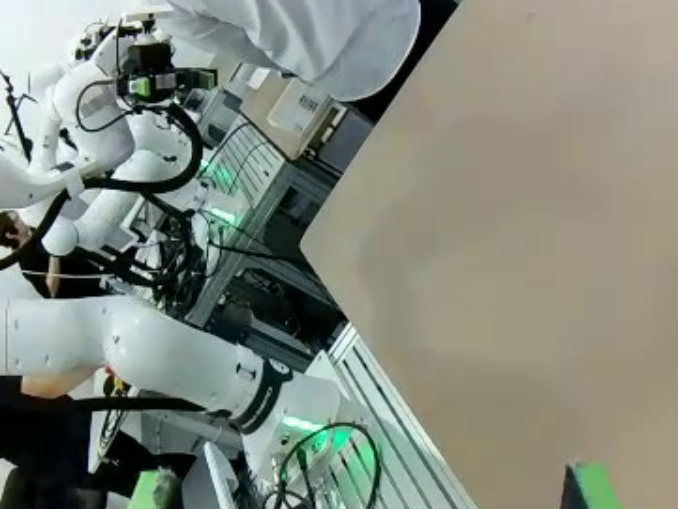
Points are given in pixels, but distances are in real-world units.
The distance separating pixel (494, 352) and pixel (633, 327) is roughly 16.2 cm.
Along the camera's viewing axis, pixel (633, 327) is 52.2 cm out.
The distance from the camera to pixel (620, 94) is 67.2 cm.
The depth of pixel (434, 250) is 82.8 cm.
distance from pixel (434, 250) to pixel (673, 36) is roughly 38.0 cm
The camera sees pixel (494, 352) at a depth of 65.2 cm.
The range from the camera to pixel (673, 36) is 64.3 cm.
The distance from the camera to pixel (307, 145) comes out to 195.0 cm.
